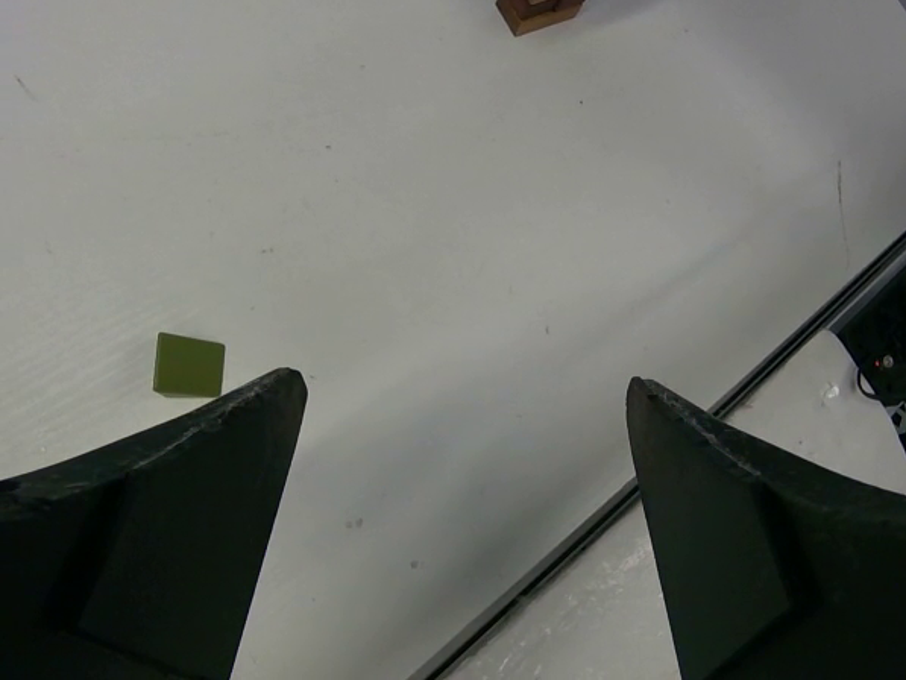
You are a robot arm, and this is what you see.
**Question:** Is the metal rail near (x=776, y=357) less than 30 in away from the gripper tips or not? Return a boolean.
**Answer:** true

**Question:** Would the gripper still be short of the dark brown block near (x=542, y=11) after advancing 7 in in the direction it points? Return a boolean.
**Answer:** true

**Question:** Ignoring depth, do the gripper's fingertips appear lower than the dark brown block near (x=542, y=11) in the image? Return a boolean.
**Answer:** true

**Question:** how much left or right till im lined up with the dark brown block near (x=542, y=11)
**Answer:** right: 1.7 in

